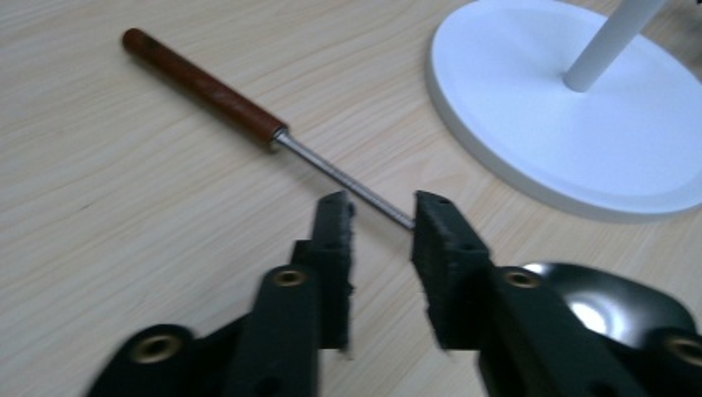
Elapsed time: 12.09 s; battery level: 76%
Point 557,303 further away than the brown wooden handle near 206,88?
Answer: no
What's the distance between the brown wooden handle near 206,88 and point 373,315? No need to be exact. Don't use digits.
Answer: fifteen centimetres
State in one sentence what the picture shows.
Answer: The picture shows a black gripper over a pale wood-grain surface, near a brown-handled utensil and a round white base with a pole.
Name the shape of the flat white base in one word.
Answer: Round
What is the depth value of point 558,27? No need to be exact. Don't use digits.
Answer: twenty-nine centimetres
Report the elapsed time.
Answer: 12.09 s
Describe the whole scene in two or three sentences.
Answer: A utensil with a brown handle and a thin metal shaft lies on a pale wood-grain surface, with a dark, shiny rounded part at the lower right. A round white base with an upright pole stands at the upper right. The black jaws of a gripper reach in from the bottom of the view.
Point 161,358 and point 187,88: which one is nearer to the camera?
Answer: point 161,358
